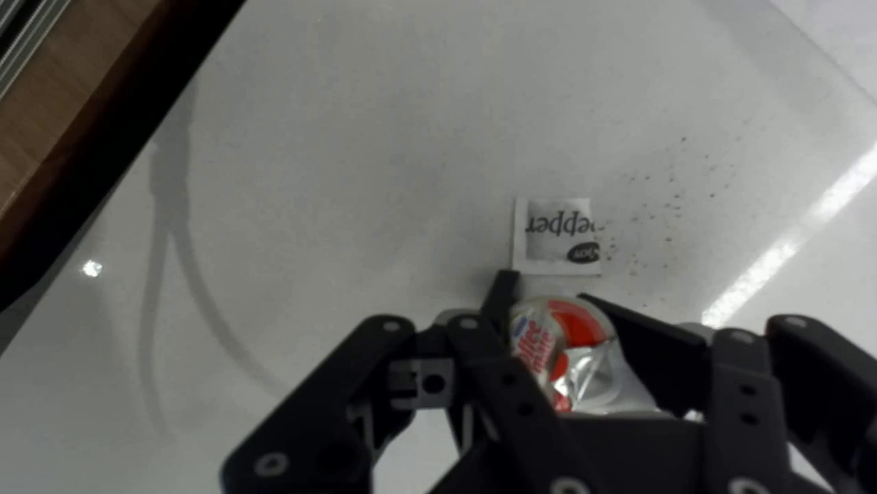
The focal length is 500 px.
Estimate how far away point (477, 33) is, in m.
0.158
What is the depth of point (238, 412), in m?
0.186
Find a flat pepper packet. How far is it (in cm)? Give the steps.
Location: (556, 237)
Edges: (512, 236), (597, 237)
Apparent span = sqrt((597 - 512)^2 + (237 - 236)^2) = 85 px
Real span: about 2.8 cm
Distance = focal length * real span / apparent span = 500 * 2.8 / 85 = 16.5 cm
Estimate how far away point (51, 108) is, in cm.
28.0
